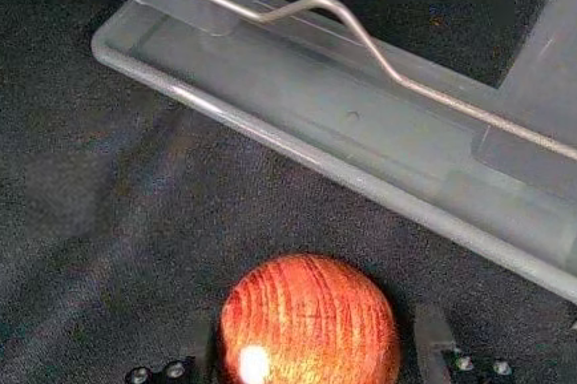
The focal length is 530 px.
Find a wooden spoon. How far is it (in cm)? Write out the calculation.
Pixel: (314, 346)
Edge pixels: (220, 352), (397, 336)
Span in pixels = sqrt((397 - 220)^2 + (352 - 336)^2) = 178 px
Actual span ≈ 6.0 cm
Distance from the camera = focal length * actual span / span in pixels = 530 * 6.0 / 178 = 17.9 cm
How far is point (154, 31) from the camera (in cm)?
24.2
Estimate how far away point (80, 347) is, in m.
0.19
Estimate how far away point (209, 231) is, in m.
0.21
